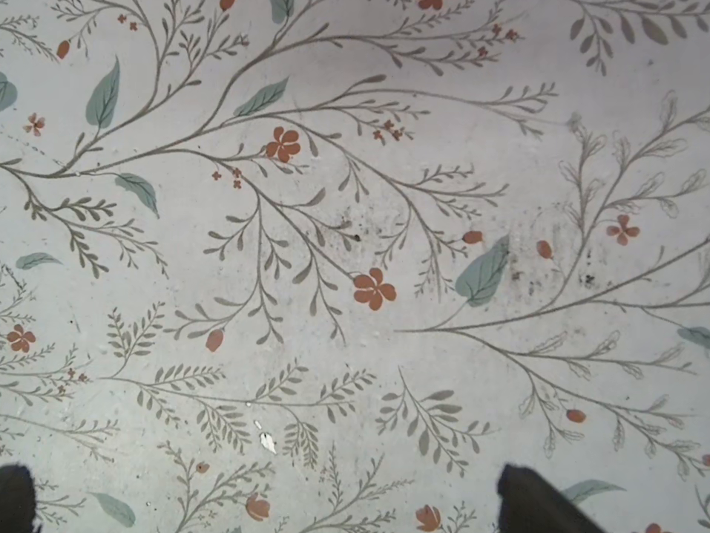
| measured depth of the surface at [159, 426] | 24 centimetres |
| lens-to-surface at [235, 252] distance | 23 centimetres |
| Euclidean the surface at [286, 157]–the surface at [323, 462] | 14 centimetres |
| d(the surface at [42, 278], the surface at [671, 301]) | 29 centimetres |
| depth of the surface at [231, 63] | 22 centimetres |
